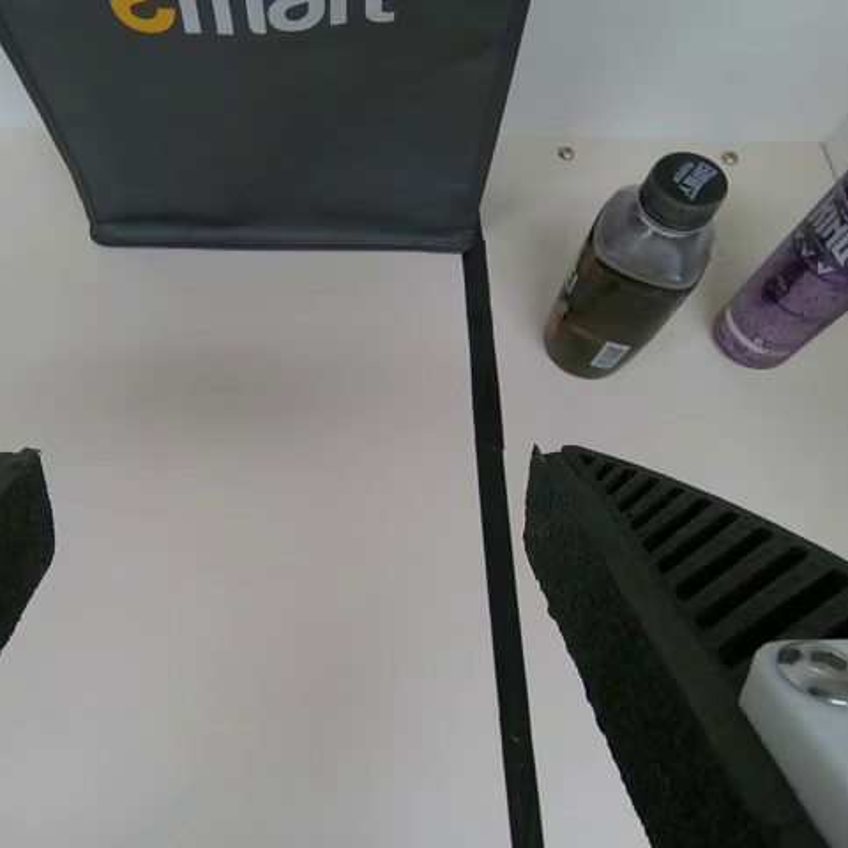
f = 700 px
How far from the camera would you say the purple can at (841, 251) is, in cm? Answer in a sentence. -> The purple can at (841, 251) sits 39.2 cm from the camera.
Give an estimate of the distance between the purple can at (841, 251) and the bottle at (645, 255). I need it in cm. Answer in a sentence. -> From the purple can at (841, 251) to the bottle at (645, 255) it is 11.8 cm.
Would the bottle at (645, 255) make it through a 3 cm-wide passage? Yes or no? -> No
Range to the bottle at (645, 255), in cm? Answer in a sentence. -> The range from the camera to the bottle at (645, 255) is 38.3 cm.
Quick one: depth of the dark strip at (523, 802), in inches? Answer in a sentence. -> The distance between the lens and the dark strip at (523, 802) is 15.0 in.
